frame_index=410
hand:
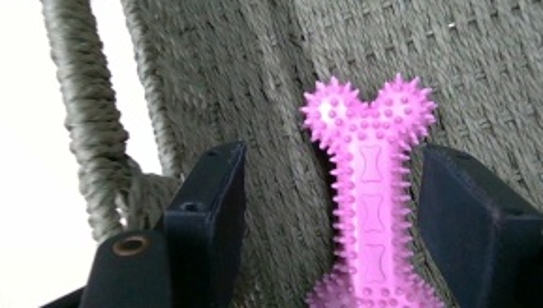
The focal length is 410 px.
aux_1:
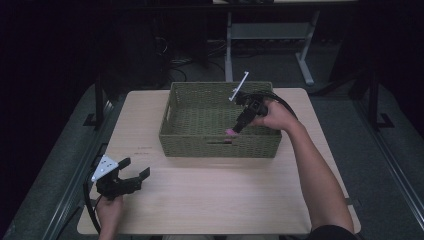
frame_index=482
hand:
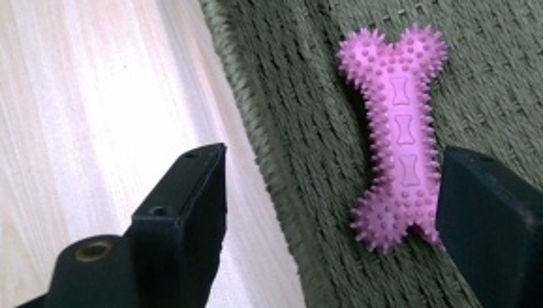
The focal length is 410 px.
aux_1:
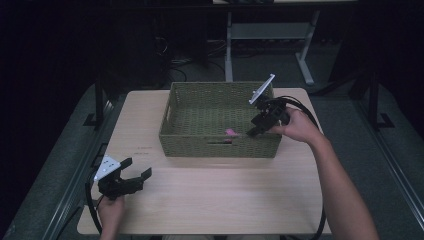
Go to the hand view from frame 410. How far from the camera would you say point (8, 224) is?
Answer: 238 mm.
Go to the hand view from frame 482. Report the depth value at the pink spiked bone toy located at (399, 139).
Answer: 198 mm.
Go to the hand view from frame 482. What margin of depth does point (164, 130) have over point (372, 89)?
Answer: 49 mm.
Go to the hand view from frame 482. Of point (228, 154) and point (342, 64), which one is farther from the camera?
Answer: Point (228, 154).
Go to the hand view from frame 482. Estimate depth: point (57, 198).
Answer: 260 mm.
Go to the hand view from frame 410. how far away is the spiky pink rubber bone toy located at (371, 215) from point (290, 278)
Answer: 58 mm.
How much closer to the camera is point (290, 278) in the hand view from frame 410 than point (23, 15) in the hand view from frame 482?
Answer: 87 mm.
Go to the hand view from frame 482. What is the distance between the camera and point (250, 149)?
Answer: 244 mm.
